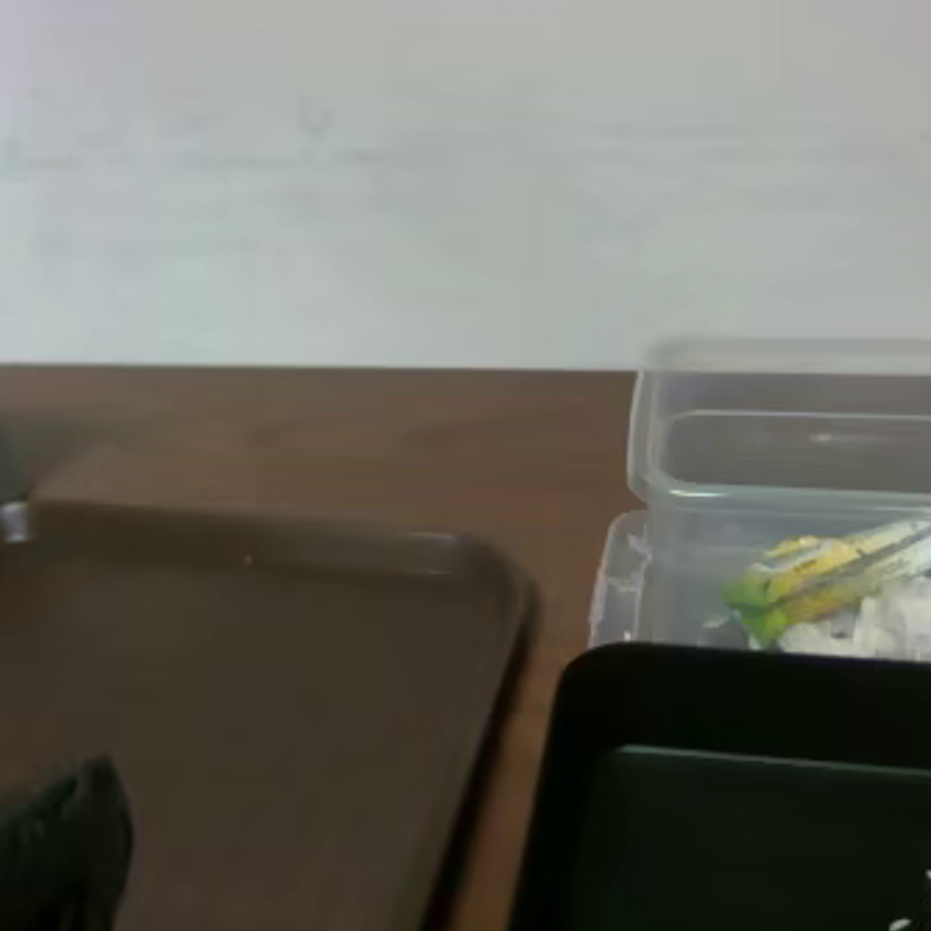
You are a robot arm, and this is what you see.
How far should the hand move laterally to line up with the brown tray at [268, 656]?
Left by 11.8 cm
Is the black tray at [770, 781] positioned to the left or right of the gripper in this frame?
Right
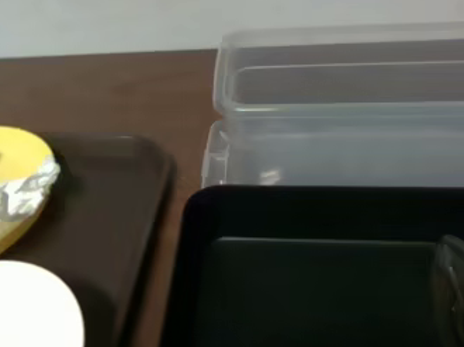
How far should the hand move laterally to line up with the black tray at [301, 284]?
Right by 6.6 cm
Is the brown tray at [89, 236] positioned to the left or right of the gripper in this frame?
Left
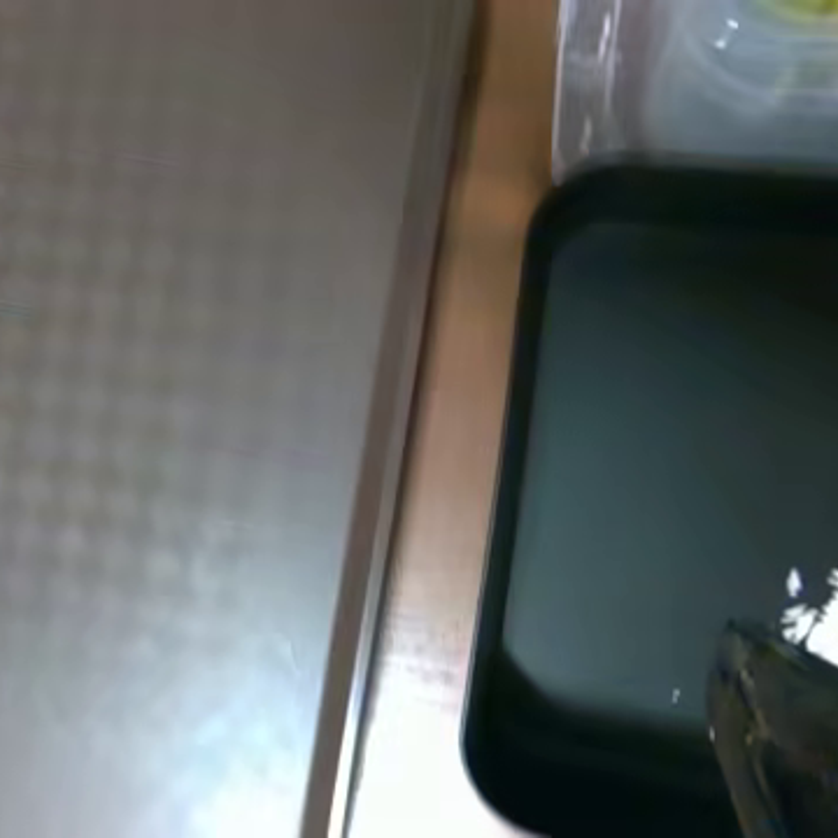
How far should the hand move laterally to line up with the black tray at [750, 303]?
Right by 13.0 cm
